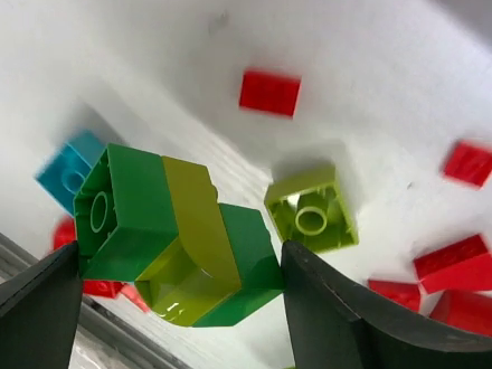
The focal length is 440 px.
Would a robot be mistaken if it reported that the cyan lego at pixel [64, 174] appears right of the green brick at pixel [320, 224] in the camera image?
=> yes
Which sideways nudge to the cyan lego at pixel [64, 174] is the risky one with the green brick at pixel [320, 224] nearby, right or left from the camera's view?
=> right
